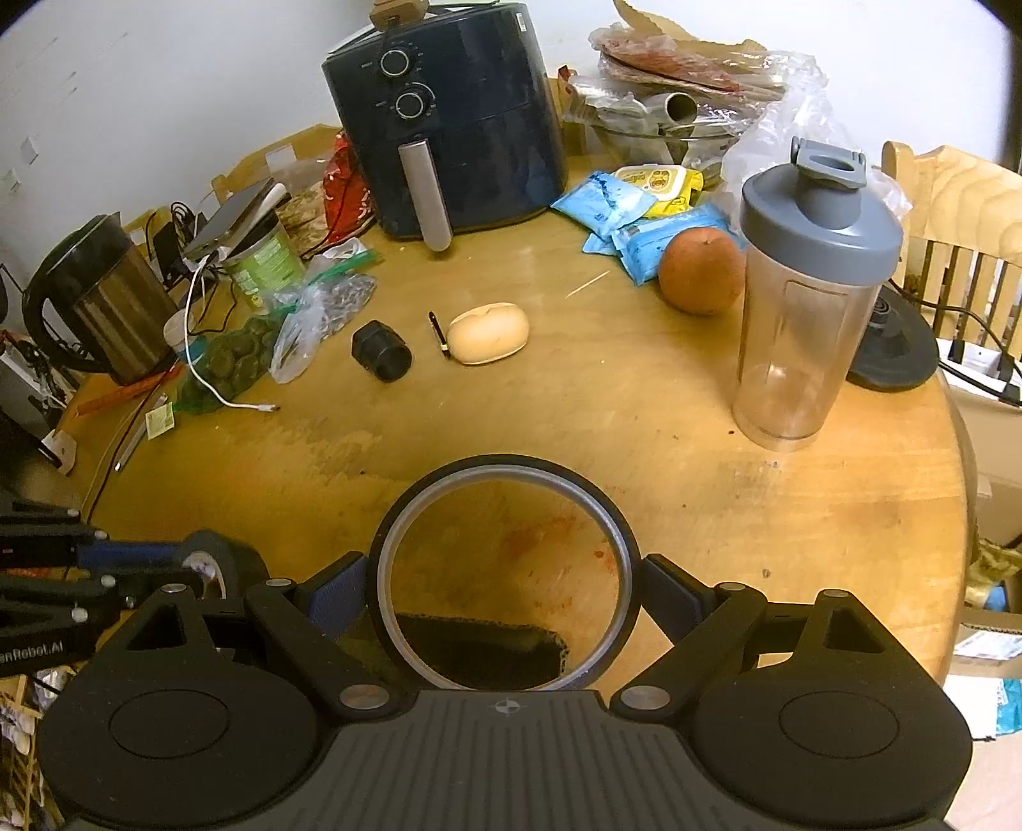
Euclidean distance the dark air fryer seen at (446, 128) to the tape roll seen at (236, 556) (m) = 0.48
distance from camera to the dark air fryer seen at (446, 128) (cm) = 45
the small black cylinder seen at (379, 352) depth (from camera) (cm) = 40
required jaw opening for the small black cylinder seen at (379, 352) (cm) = 4
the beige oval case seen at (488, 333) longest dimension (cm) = 7
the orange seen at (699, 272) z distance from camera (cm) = 36
